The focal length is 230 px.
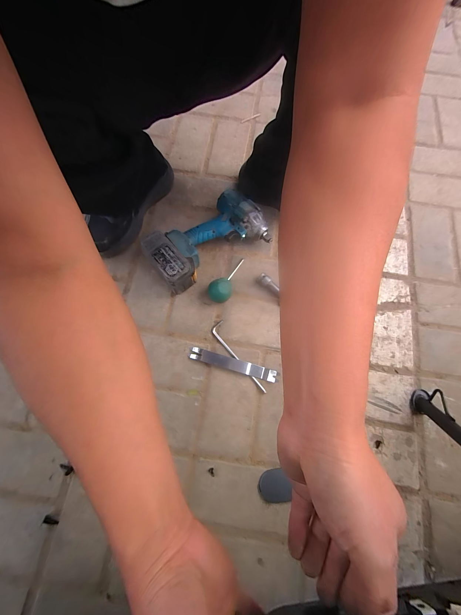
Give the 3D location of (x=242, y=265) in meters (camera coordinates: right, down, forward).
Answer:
(0.026, -0.092, 0.489)

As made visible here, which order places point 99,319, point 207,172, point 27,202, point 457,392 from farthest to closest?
point 207,172 → point 457,392 → point 99,319 → point 27,202

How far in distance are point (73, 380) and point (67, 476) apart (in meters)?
0.350

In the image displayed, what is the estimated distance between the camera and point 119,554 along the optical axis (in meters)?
0.155

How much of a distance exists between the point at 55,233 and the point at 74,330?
7.2 cm

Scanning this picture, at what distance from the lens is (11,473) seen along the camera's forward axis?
37.2 centimetres

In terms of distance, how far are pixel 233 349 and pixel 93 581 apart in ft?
1.340

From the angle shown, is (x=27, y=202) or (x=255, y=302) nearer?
(x=27, y=202)

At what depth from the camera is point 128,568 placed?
0.152 metres

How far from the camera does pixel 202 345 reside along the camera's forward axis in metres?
0.442

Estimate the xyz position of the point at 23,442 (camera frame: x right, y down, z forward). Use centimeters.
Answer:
(-35.8, 23.3, 39.0)

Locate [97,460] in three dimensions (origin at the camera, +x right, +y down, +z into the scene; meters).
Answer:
(-0.093, 0.107, 0.157)

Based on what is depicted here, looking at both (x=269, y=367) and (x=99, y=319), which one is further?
(x=269, y=367)

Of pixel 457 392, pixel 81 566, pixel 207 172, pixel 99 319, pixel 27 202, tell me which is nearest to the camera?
pixel 27 202

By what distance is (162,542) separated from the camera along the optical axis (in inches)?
6.38

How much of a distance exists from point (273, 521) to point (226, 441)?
0.138m

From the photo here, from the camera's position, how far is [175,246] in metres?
0.425

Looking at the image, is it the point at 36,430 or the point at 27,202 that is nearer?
the point at 27,202

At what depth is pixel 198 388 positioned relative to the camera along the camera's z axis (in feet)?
1.378

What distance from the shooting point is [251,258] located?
0.492 meters

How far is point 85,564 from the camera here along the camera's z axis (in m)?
0.347

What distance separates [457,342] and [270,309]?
0.373 meters

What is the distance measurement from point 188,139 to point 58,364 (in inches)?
24.93
